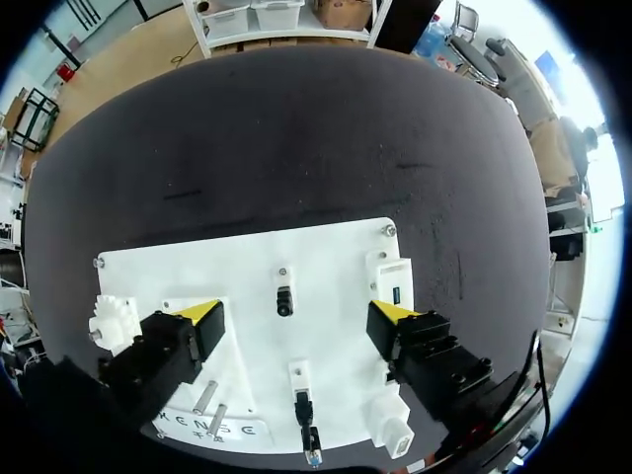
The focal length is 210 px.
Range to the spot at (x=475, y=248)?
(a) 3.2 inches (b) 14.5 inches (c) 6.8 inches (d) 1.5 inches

c

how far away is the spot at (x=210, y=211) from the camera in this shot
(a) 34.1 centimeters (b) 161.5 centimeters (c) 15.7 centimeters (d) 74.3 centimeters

c

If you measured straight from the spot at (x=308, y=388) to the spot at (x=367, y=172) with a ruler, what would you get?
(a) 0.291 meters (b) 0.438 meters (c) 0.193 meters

c

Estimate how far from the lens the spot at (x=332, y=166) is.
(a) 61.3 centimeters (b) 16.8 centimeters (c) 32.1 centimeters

b

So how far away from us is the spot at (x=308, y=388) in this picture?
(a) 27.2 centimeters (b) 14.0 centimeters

b

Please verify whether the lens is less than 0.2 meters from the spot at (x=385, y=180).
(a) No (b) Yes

b

